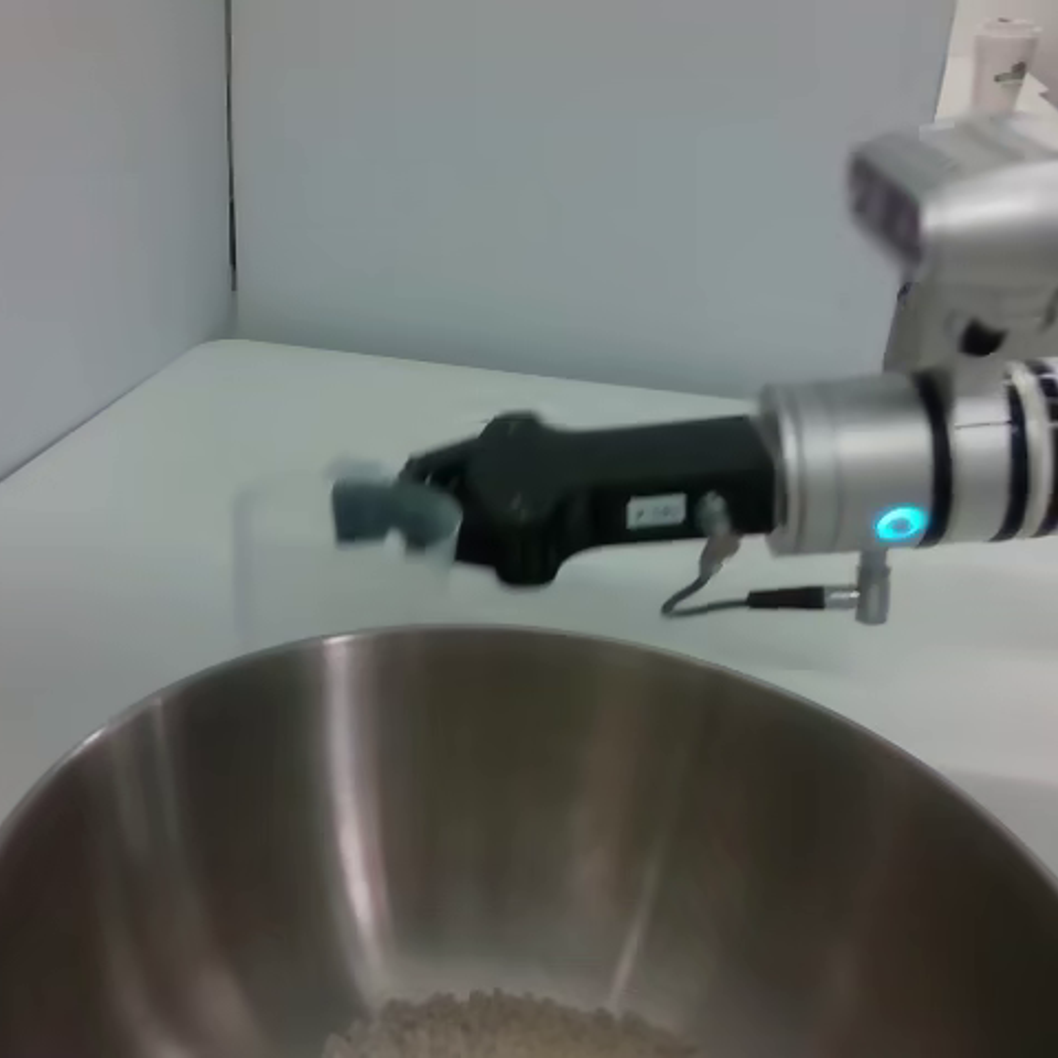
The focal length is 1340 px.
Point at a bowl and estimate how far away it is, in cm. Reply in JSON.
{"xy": [333, 827], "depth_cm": 35.3}
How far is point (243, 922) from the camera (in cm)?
33.7
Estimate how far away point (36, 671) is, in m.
0.505
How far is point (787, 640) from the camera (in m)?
0.529
